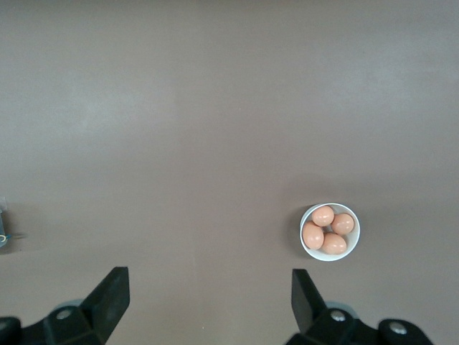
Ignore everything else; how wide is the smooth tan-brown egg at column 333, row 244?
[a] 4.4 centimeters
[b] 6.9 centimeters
[a]
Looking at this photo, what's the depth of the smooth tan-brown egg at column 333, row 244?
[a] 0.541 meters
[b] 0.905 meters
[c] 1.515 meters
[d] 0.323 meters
[a]
